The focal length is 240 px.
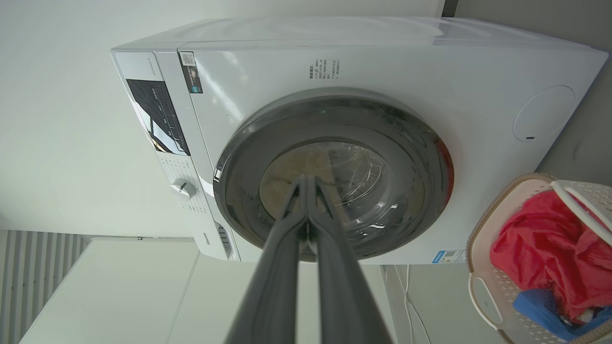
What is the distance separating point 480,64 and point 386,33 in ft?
0.551

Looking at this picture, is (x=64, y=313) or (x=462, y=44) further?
(x=64, y=313)

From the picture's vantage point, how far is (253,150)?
0.413 m

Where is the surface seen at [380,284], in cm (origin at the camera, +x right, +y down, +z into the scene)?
(44.2, 67.5, 134.4)

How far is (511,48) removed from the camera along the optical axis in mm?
348

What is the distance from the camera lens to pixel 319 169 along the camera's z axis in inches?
20.25

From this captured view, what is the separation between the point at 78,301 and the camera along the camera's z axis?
1.210 m

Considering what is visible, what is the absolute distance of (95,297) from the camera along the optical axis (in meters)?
1.231

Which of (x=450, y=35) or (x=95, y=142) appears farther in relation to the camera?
(x=95, y=142)

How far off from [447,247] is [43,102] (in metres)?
1.669

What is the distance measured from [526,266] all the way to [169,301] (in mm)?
1466

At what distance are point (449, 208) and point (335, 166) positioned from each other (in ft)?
0.984

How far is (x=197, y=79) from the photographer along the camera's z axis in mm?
388

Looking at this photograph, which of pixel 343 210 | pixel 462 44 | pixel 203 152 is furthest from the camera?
pixel 343 210

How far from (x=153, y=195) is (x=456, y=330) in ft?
5.070

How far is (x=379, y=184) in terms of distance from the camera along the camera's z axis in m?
0.547

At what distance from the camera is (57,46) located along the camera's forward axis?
85.6 cm

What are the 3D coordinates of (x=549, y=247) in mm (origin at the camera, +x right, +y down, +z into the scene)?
(414, 135, 376)

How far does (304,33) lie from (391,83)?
19.5cm

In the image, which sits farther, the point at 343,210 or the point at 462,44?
the point at 343,210

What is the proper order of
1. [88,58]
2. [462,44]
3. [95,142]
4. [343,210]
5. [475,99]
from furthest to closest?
1. [95,142]
2. [88,58]
3. [343,210]
4. [475,99]
5. [462,44]

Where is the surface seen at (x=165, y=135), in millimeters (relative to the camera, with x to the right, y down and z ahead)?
(-283, -66, 474)

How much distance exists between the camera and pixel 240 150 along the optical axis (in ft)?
1.328
